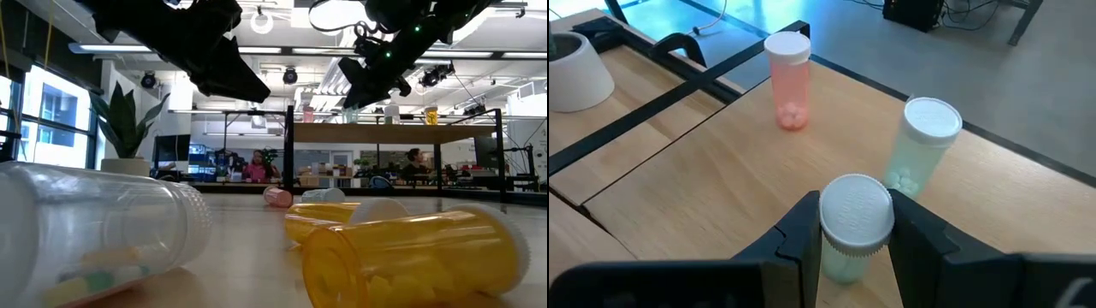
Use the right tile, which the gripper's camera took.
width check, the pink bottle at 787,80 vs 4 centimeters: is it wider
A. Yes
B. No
B.

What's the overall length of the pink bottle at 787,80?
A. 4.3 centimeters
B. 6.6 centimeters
B.

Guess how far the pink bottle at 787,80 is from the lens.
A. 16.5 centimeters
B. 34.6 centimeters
A.

